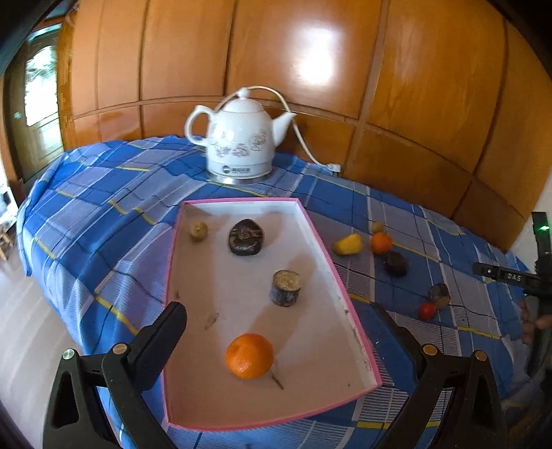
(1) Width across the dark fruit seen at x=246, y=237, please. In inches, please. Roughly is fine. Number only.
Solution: 2
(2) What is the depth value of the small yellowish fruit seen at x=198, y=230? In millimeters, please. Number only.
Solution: 273
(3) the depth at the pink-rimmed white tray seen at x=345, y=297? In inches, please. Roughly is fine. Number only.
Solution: 9
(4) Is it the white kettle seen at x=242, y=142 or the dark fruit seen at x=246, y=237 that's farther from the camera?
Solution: white kettle
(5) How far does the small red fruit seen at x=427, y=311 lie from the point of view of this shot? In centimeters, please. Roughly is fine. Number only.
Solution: 23
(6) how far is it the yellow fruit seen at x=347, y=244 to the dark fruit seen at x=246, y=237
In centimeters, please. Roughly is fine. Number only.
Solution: 15
